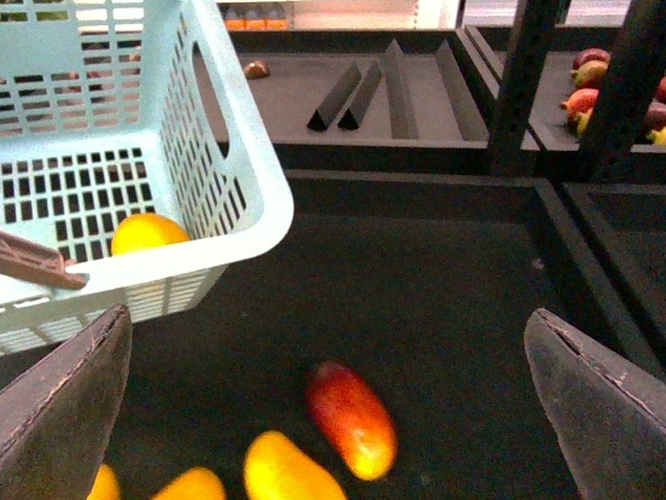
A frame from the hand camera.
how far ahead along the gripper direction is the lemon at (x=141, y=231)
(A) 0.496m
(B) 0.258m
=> B
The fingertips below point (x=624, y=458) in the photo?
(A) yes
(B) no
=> B
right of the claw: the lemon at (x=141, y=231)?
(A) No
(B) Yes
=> A
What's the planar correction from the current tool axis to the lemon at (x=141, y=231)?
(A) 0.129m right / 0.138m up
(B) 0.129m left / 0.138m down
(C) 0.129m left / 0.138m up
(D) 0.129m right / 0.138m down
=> B
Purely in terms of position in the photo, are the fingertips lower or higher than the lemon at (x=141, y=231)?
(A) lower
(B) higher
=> A
